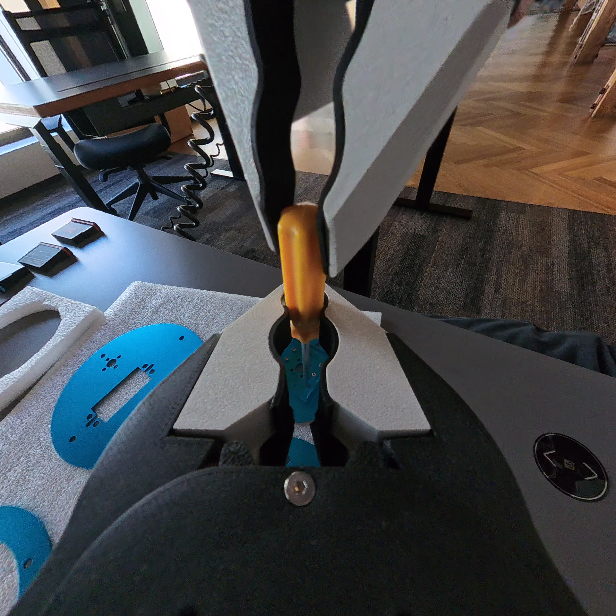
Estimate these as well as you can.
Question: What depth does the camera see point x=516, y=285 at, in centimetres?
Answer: Depth: 114.5 centimetres.

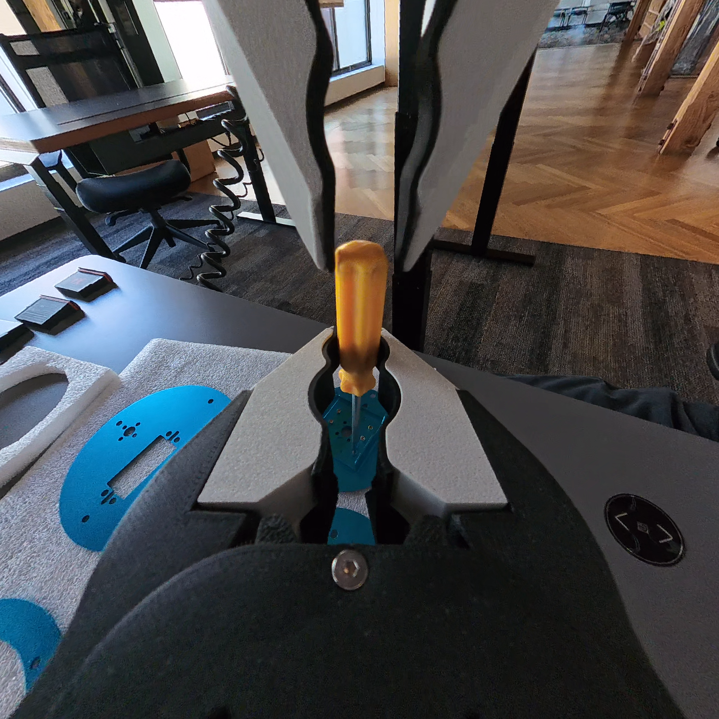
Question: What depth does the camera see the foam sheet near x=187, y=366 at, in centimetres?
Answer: Depth: 27.5 centimetres.

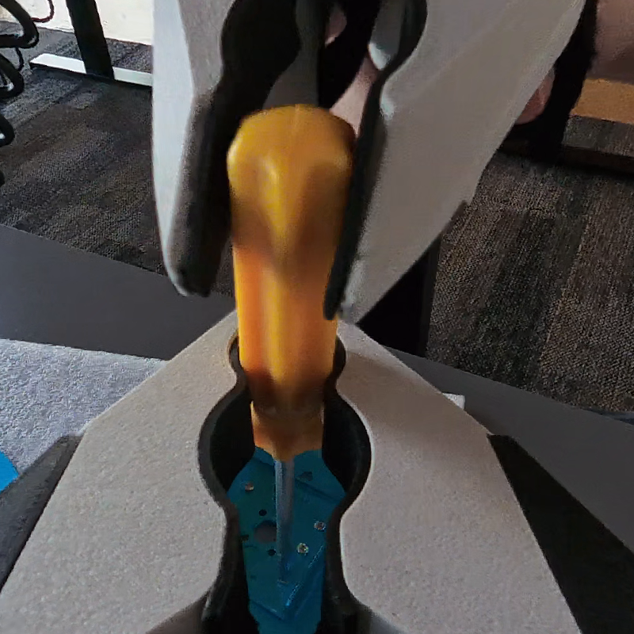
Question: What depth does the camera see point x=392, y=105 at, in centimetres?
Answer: Depth: 8.3 centimetres.

